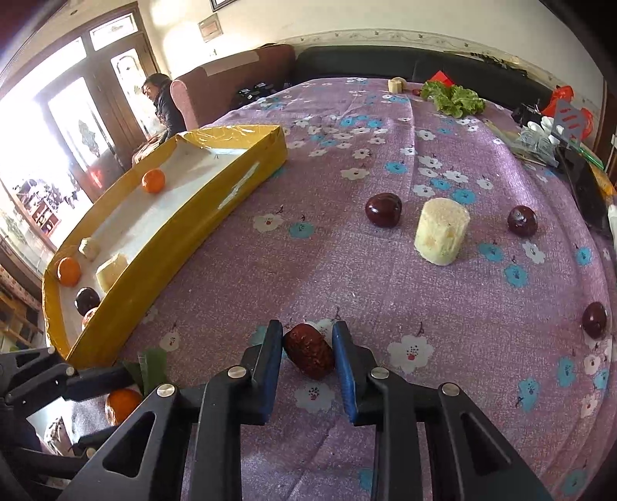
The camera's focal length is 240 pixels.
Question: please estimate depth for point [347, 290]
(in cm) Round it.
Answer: Close to 14 centimetres.

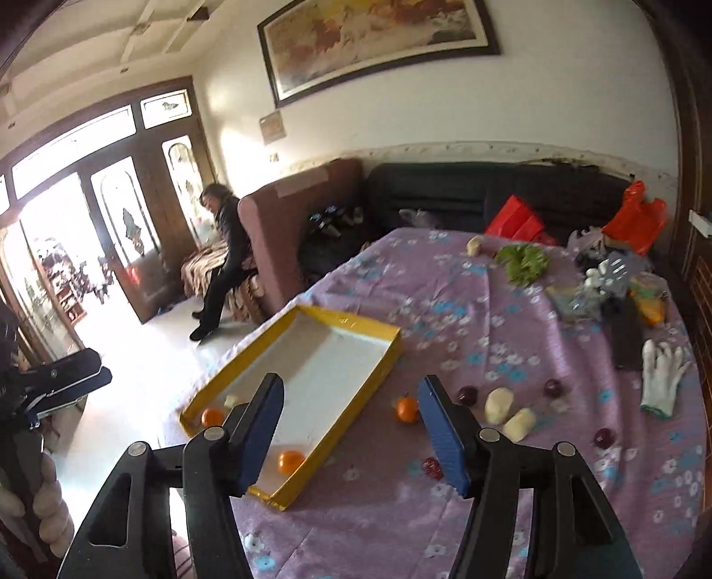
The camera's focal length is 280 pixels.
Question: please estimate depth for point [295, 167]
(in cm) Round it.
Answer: Close to 237 centimetres.

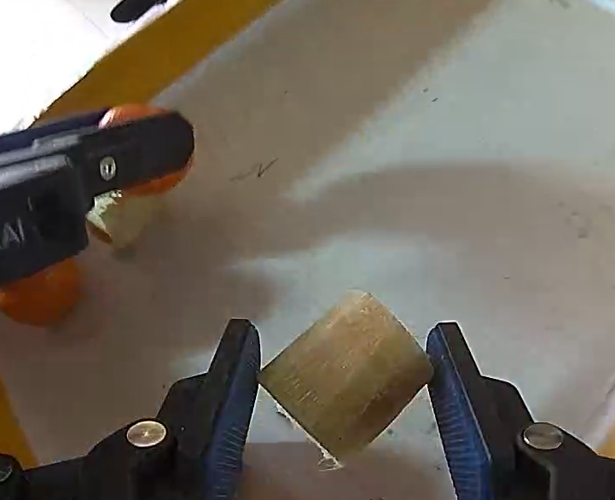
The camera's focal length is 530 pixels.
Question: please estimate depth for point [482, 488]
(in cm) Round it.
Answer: Close to 7 centimetres.

